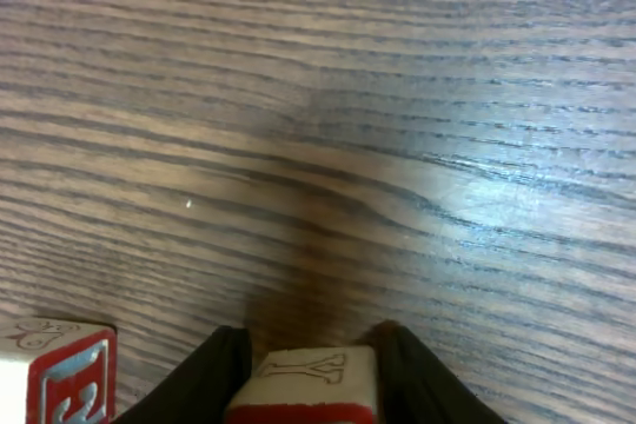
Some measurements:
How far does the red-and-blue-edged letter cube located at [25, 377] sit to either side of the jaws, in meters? 0.061m left
